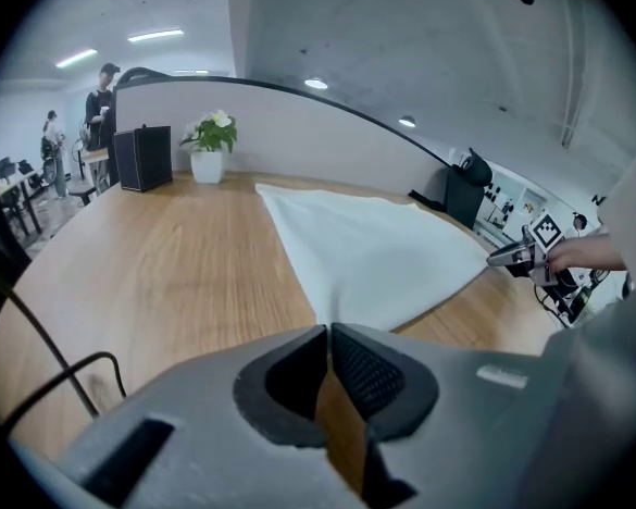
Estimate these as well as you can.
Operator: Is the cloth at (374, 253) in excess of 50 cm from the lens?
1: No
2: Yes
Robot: 1
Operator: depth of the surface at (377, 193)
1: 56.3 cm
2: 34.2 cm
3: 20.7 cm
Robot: 1
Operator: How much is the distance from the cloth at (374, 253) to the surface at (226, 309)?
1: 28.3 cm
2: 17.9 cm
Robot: 2
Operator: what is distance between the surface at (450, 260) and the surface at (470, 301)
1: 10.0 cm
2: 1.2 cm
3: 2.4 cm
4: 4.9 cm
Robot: 1
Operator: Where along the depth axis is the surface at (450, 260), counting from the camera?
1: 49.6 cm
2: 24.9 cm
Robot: 2
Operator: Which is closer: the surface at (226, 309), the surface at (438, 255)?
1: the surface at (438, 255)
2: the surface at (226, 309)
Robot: 2
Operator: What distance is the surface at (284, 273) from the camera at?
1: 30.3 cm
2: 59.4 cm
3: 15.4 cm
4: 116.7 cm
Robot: 3
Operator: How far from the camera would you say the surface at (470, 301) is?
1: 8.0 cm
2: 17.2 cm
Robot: 2
